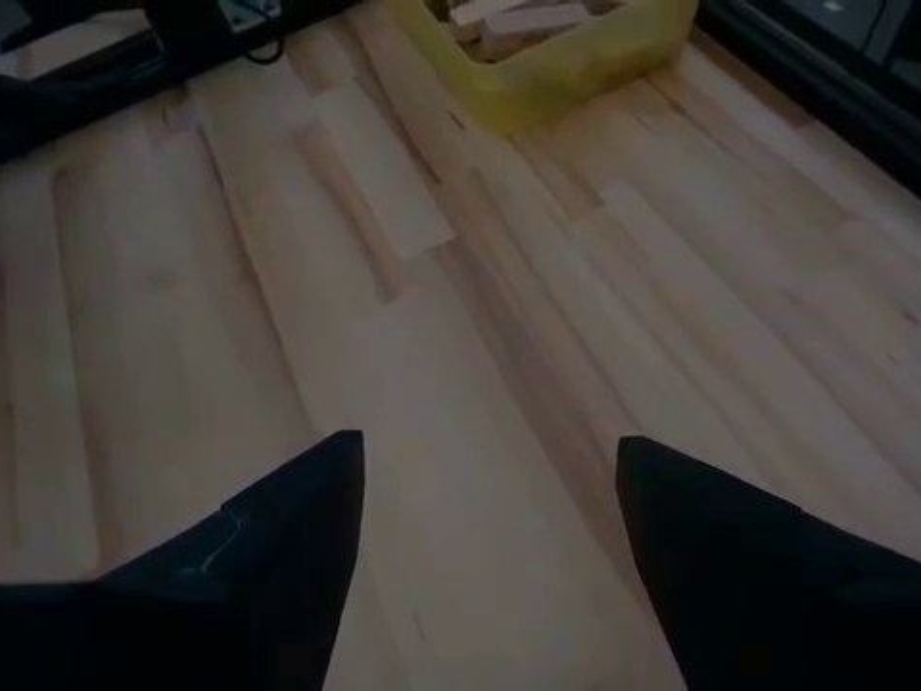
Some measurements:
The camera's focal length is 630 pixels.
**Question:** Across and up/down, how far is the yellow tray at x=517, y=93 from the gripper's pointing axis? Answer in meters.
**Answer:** Shift 0.042 meters to the right and 0.069 meters up.

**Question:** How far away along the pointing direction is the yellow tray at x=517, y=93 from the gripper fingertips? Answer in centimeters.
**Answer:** 36.7 centimeters along the approach axis.

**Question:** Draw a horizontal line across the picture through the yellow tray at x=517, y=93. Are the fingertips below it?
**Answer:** Yes.

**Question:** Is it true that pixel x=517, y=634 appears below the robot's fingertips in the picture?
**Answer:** Yes.

